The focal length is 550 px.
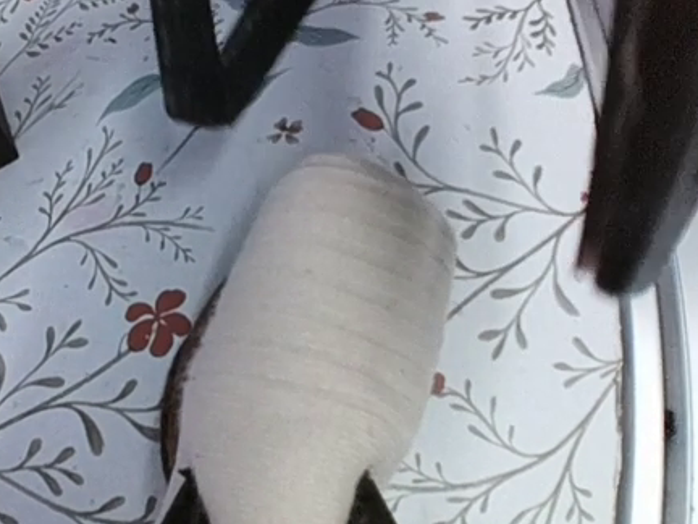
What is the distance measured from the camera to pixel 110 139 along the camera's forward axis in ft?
0.52

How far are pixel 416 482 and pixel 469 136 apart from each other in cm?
10.2

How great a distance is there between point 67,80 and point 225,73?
0.307 ft

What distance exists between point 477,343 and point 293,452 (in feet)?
0.23

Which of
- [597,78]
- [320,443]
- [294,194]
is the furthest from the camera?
[597,78]

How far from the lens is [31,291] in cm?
13.3

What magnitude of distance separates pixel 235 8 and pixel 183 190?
0.09 m

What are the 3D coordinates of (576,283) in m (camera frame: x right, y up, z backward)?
(0.062, -0.007, -0.143)

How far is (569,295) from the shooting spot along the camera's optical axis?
0.14 metres

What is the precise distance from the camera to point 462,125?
0.17m

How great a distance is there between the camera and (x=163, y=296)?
0.14 metres

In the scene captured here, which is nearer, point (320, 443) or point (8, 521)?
point (320, 443)

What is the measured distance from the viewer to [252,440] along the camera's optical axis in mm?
80

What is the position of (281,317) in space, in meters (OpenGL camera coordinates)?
(-0.011, -0.009, -0.089)

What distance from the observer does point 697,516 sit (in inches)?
4.50

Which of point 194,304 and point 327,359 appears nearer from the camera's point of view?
point 327,359

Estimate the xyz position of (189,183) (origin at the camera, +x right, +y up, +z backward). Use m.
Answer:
(-0.045, 0.022, -0.152)

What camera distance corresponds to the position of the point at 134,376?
0.410ft

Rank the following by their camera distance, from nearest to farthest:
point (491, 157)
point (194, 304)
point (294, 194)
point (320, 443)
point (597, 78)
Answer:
point (320, 443)
point (294, 194)
point (194, 304)
point (491, 157)
point (597, 78)

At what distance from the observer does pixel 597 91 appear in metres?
0.18

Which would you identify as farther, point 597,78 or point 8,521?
point 597,78

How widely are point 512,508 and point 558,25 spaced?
0.17 meters

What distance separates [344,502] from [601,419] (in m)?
0.08
